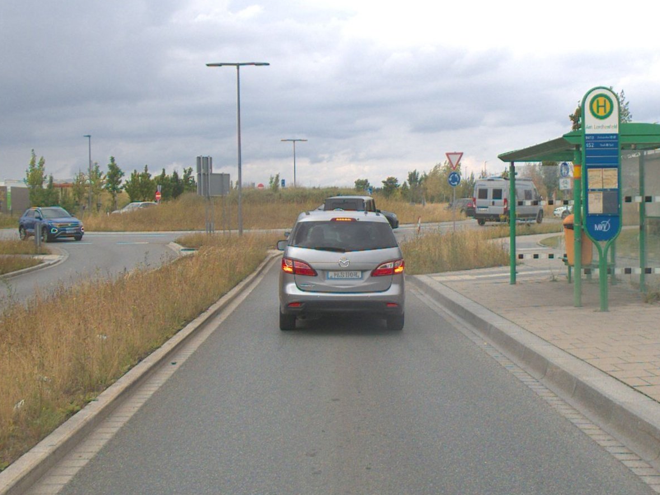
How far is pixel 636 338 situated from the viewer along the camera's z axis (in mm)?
9722

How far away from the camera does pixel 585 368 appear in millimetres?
8078

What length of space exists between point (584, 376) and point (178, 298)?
23.0 ft

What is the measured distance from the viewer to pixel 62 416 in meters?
6.27

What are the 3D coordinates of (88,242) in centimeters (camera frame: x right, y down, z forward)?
(-1104, -21, 4156)

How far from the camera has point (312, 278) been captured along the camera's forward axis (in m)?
11.8

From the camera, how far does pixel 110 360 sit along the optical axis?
8.70 meters

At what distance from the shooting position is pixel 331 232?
1178 centimetres

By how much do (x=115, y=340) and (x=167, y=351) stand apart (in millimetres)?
621

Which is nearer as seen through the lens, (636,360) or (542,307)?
(636,360)

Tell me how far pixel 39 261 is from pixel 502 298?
1981cm

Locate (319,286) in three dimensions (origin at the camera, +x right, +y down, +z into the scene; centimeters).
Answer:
(-14, 48, 1180)

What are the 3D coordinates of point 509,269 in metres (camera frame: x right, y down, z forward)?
(4.26, 0.49, 21.38)

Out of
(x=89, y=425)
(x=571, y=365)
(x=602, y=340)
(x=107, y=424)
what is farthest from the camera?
(x=602, y=340)

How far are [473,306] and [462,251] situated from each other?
32.2ft

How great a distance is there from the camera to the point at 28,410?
260 inches

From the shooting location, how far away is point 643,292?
47.2ft

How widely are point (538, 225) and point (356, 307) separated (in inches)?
1265

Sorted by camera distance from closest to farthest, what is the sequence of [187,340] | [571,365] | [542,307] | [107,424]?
[107,424]
[571,365]
[187,340]
[542,307]

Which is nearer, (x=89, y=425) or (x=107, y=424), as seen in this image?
(x=89, y=425)

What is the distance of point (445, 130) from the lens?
123ft

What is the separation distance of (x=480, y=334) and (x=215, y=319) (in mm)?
4075

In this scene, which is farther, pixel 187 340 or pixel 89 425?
pixel 187 340
